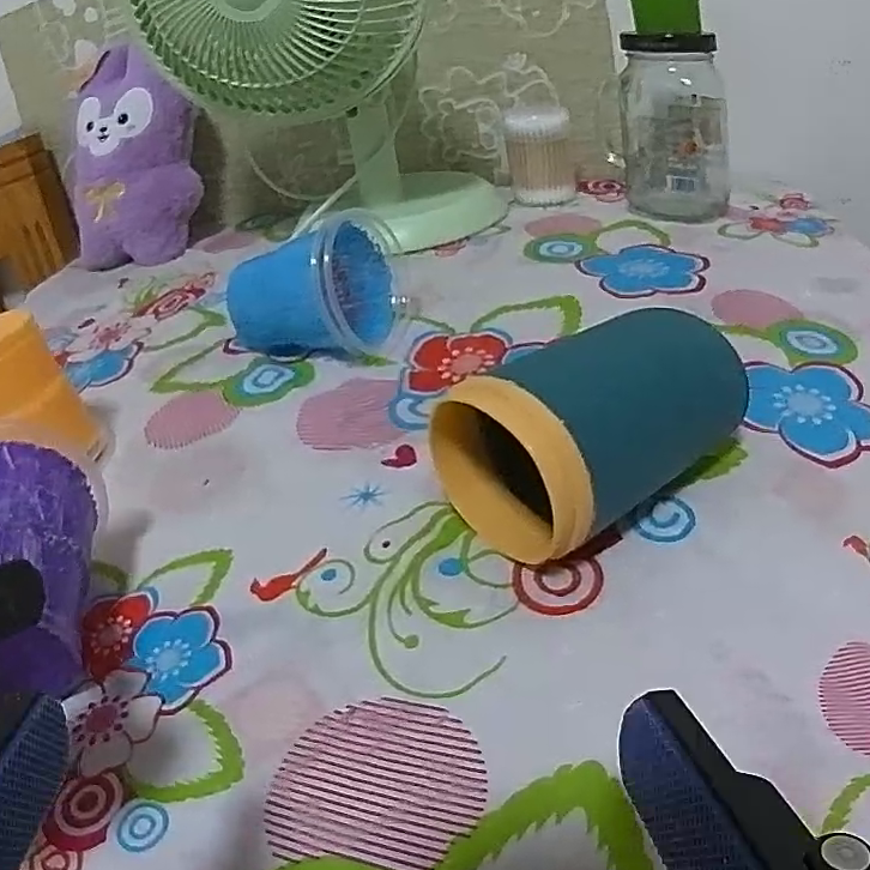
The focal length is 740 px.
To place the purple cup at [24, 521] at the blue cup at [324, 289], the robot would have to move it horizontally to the right in the image.
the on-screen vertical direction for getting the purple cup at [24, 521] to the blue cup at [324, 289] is up
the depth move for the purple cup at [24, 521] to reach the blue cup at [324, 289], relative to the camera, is farther
